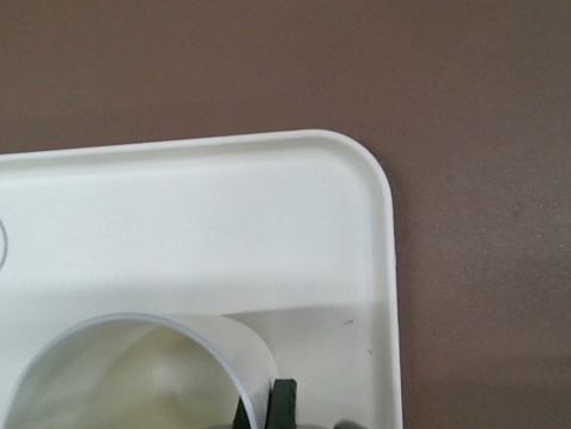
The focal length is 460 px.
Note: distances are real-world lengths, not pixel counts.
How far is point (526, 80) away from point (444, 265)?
0.286ft

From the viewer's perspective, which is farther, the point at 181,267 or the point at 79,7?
the point at 79,7

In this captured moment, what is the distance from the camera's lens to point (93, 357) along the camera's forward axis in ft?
0.534

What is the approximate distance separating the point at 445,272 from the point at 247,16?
0.150 metres

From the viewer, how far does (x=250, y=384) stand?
0.138 metres

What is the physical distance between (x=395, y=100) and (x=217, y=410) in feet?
0.515

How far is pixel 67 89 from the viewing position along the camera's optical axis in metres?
0.237

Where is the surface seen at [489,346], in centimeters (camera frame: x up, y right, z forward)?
(-5.5, 8.4, 18.7)

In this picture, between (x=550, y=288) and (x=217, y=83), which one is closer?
(x=550, y=288)

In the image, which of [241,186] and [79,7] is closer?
[241,186]

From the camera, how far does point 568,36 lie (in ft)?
0.649

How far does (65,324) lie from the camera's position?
0.718 feet

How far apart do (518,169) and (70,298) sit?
8.32 inches

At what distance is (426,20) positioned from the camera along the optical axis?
0.210 meters

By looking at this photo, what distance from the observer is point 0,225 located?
0.231 metres

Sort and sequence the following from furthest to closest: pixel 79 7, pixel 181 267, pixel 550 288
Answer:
pixel 79 7, pixel 181 267, pixel 550 288

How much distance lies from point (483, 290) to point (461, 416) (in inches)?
2.08

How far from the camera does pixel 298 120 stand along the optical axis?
0.702ft

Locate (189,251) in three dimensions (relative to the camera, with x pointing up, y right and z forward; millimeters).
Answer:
(-17, -43, 211)

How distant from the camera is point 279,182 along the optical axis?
20.7 centimetres

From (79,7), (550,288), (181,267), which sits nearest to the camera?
(550,288)

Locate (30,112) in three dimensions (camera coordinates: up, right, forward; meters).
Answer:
(0.052, -0.129, 0.239)

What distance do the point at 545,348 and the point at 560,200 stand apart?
6.1 centimetres
